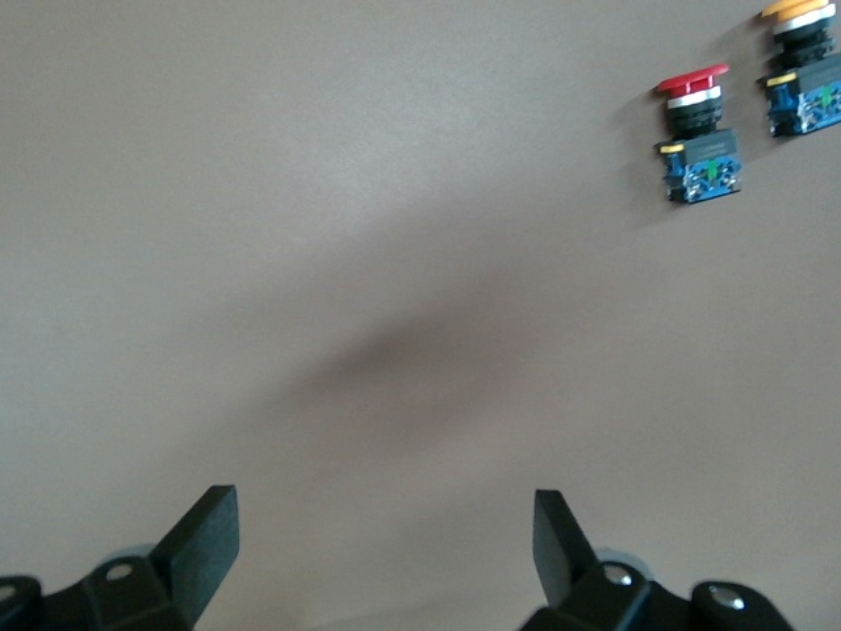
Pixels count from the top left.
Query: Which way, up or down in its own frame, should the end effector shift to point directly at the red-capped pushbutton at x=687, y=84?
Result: Up
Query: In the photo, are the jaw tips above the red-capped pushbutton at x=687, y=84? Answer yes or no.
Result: No
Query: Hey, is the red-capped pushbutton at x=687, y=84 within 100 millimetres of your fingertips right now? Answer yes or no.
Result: No
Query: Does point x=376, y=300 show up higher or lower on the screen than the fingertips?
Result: Higher
